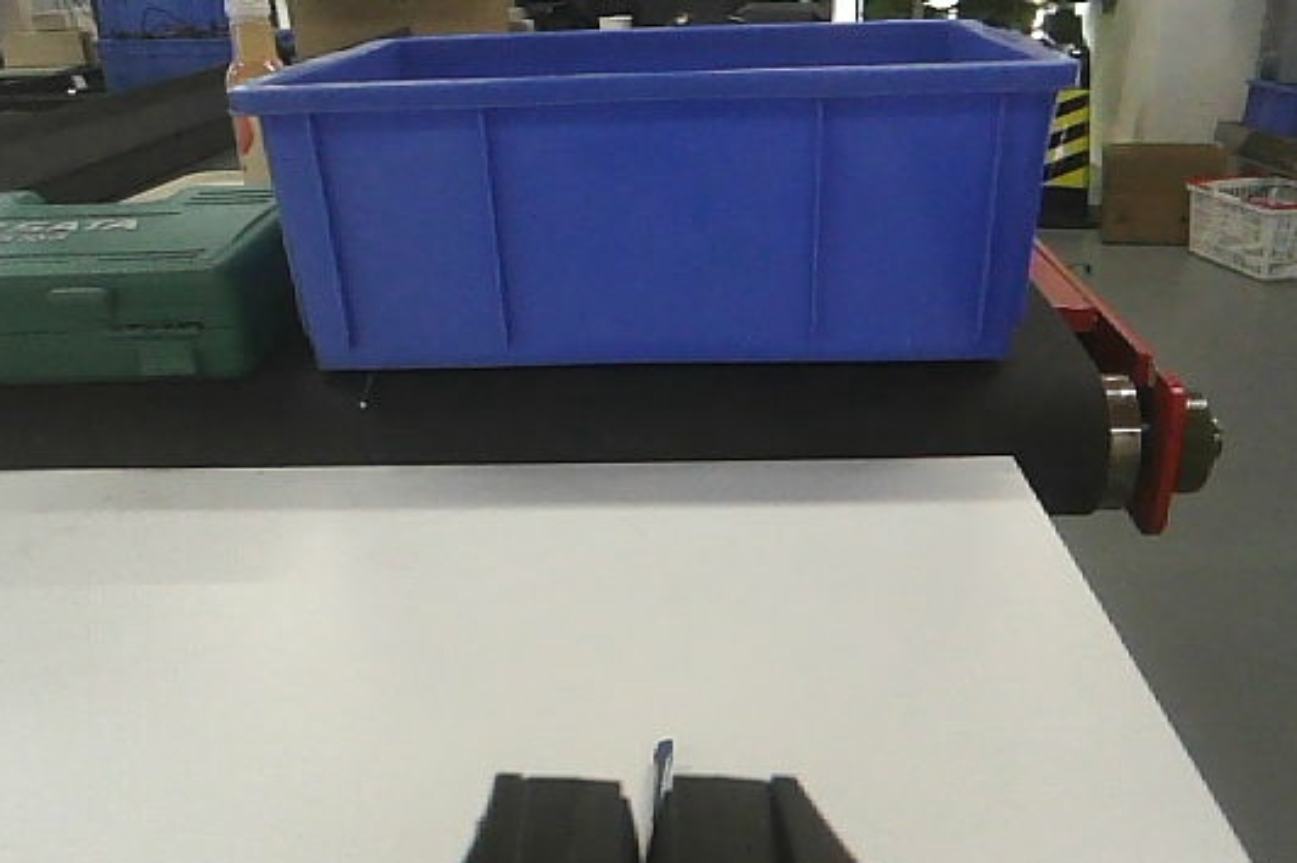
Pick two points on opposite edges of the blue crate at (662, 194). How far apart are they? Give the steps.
True size ≈ 44.3 cm
Opposite edges: (280, 202), (1039, 188)
Apparent size = √((1039 - 280)² + (202 - 188)²) = 759 px
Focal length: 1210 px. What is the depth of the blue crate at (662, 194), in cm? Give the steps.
Distance from the camera = focal length · true size / apparent size = 1210 · 44.3 / 759 = 70.6 cm
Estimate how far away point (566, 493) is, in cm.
69.7
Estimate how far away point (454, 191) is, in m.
0.713
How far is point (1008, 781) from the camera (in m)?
0.450
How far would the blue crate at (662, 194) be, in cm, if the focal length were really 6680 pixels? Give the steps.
Distance from the camera = focal length · true size / apparent size = 6680 · 44.3 / 759 = 389.9 cm
